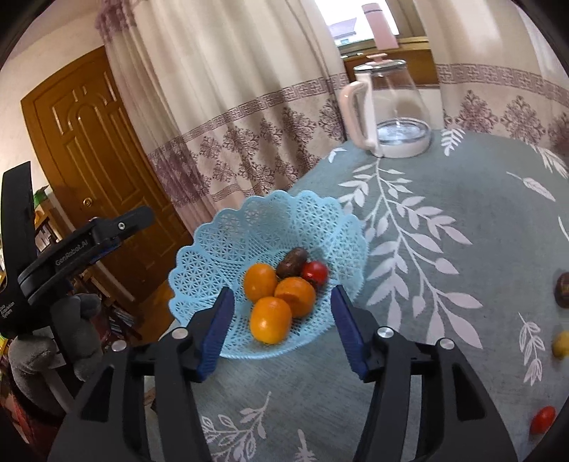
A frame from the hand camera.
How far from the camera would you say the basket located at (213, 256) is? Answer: The camera is separated from the basket located at (213, 256) by 28.0 centimetres.
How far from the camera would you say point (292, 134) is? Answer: The camera is separated from point (292, 134) by 73.9 centimetres.
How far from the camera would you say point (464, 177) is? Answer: The camera is separated from point (464, 177) by 25.0 centimetres.
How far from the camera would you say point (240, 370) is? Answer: The camera is separated from point (240, 370) by 18.3 centimetres.
